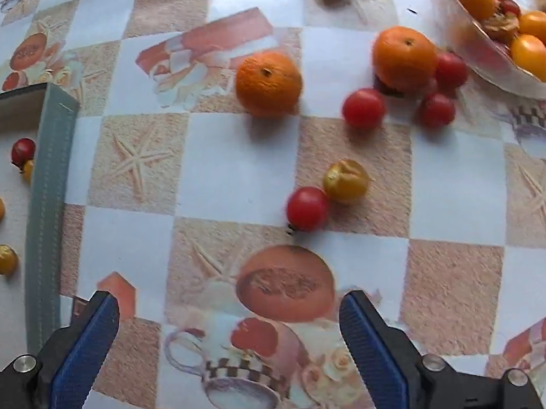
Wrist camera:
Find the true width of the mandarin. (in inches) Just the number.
1.4

